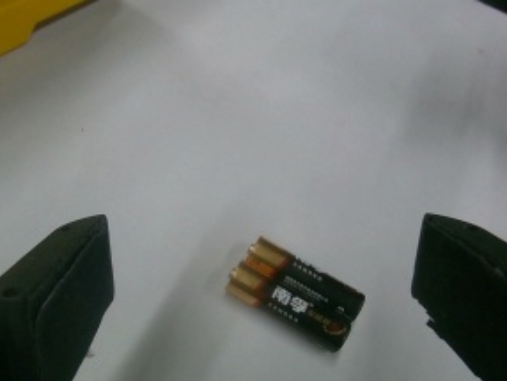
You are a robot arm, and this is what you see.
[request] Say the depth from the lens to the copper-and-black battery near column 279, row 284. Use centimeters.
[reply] The depth is 15.0 cm.
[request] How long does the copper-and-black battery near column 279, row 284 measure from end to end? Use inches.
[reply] It measures roughly 1.9 in.
